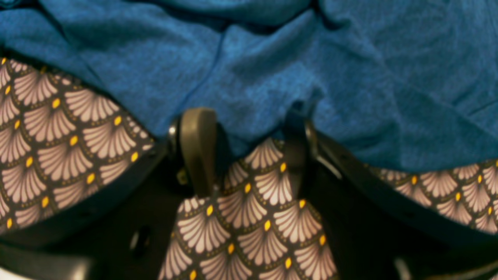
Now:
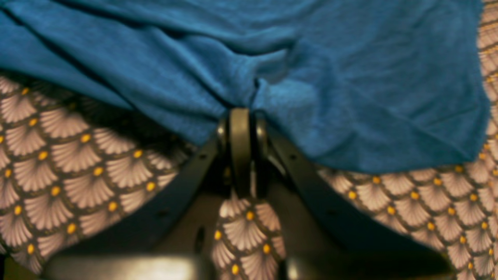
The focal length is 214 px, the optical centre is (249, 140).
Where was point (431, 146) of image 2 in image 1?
[476, 138]
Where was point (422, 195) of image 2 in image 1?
[465, 195]
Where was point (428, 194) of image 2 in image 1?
[471, 194]
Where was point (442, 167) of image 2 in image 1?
[485, 163]
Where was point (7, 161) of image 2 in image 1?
out of view
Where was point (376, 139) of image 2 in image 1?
[414, 131]
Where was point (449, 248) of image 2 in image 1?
hidden
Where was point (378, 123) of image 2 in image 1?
[416, 112]
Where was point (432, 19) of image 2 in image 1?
out of view
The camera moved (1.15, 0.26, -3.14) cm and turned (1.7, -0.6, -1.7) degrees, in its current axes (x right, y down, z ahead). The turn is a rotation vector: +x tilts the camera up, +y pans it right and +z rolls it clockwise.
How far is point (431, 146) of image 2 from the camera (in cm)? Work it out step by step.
Same point in image 1: (476, 138)
Lens distortion: small
Corrected for the turn = (476, 138) rotated by (-1.7, 0.6, 1.7) degrees = (481, 151)
Shift in x = 481 − 431 = 50 px
Pixels from centre = 481 − 249 = 232 px
Depth = (focal length × move right − pixels from centre × move ahead) / shift = (214 × 1.15 − 232 × (-3.14)) / 50 = (246.1 − (-728.48)) / 50 = 974.58 / 50 = 19.5 cm
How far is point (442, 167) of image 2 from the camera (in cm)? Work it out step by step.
Same point in image 1: (485, 163)
Lens distortion: too large to triangulate
Depth ≈ 19.1 cm
